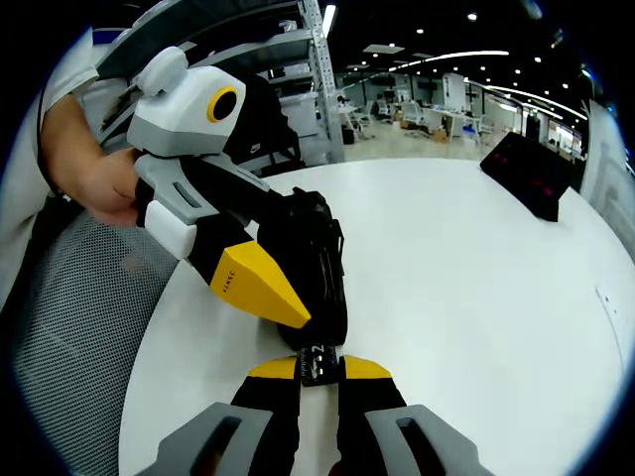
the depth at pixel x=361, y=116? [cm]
418.9 cm

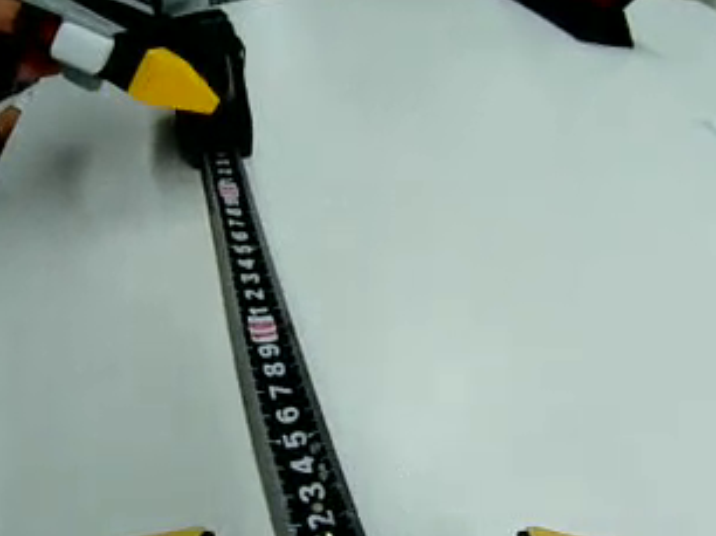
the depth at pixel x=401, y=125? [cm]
31.4 cm

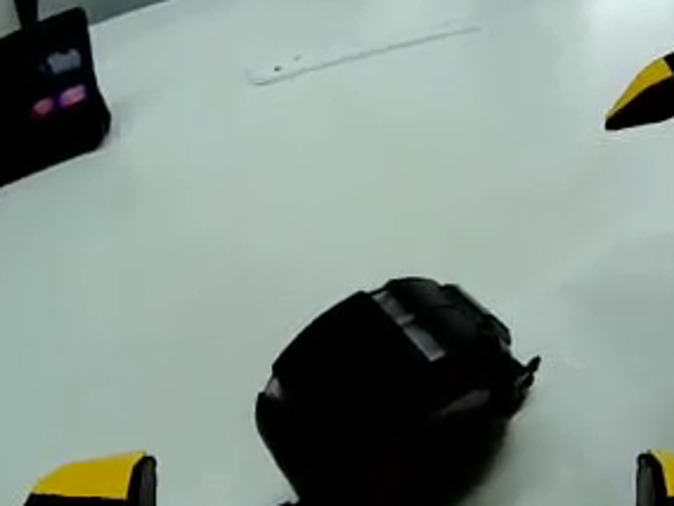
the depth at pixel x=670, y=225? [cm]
28.1 cm

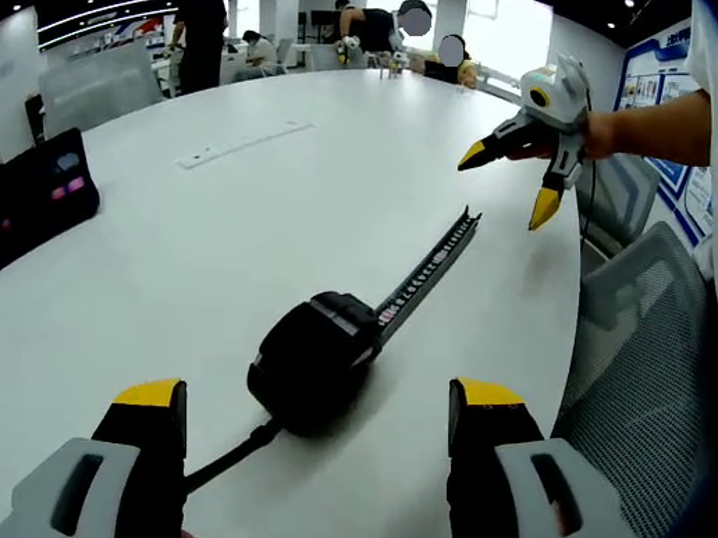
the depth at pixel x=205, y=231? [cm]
31.3 cm

